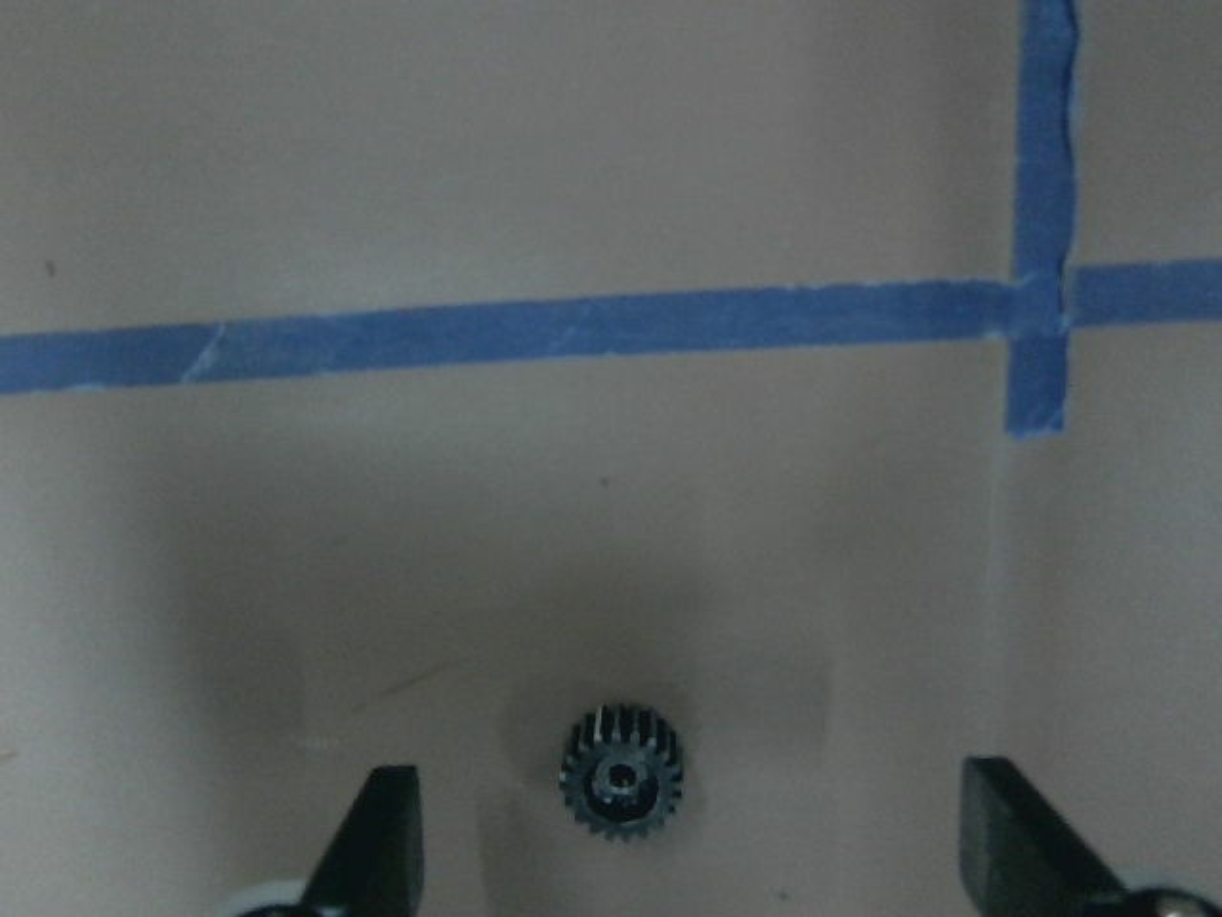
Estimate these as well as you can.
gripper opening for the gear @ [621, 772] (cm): 2
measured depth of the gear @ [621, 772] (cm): 16
